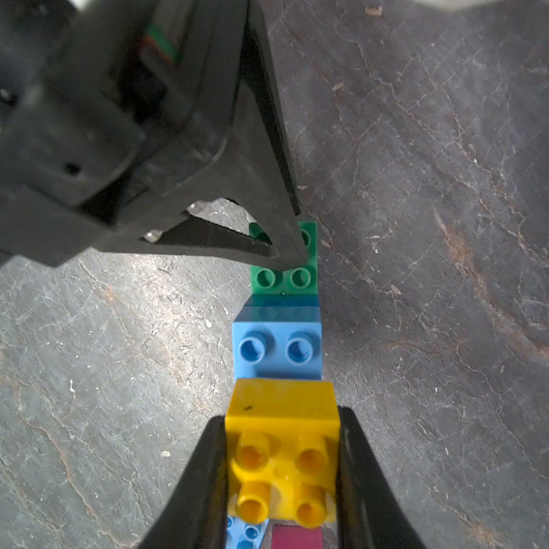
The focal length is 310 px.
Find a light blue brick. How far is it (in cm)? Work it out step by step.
Position in the image: (276, 332)
Edges: (233, 342), (321, 342)
Apparent size = 321 - 233 = 88 px
Actual size ≈ 3.1 cm
Distance from the camera = focal length × actual size / apparent size = 310 × 3.1 / 88 = 10.9 cm
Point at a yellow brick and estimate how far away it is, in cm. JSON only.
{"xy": [282, 414], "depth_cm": 8.6}
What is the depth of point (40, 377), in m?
0.207
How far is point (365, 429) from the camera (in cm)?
18.8
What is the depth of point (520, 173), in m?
0.165
